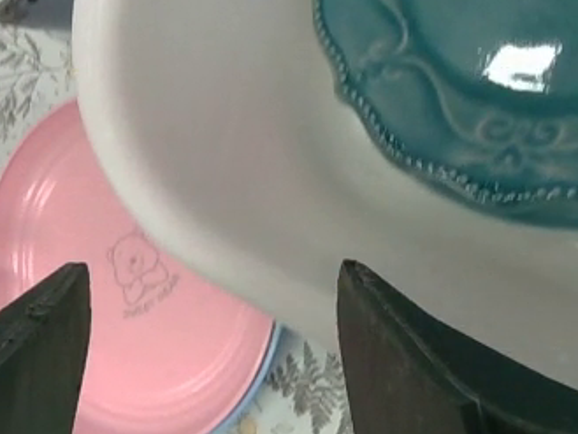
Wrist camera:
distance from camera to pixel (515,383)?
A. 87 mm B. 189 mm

A

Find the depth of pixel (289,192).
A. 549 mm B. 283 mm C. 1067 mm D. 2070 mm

B

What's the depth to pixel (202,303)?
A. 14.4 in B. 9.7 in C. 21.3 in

A

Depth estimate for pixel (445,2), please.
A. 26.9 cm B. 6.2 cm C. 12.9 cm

A

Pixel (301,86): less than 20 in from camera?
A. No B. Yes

B

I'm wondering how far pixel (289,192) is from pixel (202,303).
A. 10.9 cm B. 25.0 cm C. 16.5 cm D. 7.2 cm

A

